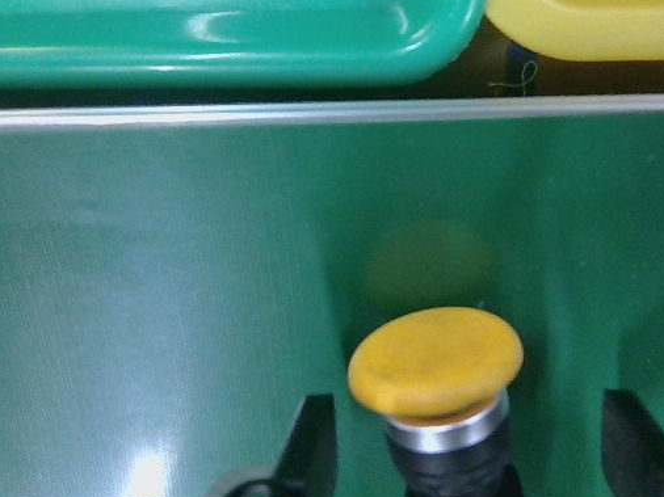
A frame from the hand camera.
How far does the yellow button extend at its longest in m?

0.040m

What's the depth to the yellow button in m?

0.137m

